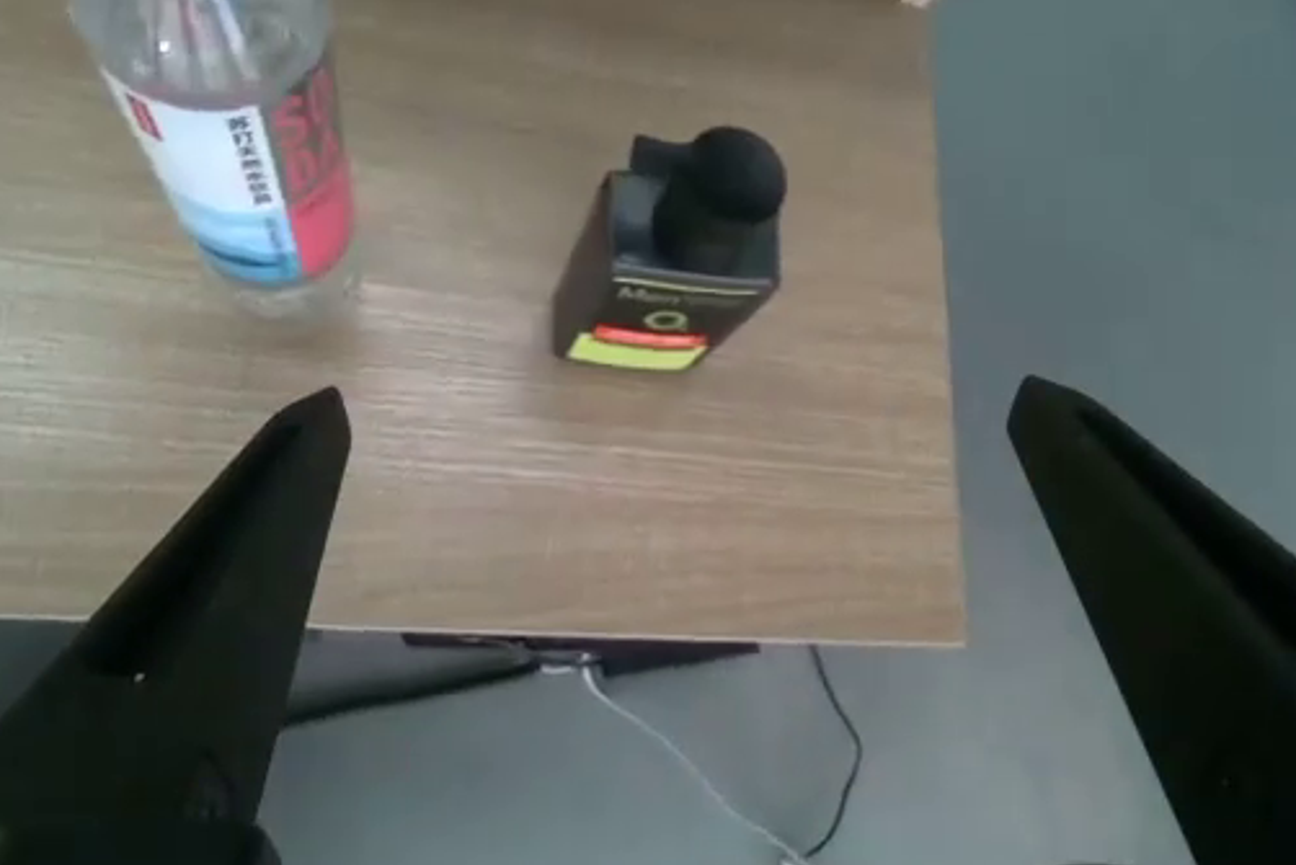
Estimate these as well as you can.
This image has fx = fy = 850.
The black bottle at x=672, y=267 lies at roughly 11.0 inches from the camera.
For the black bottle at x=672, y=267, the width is 2.8 inches.
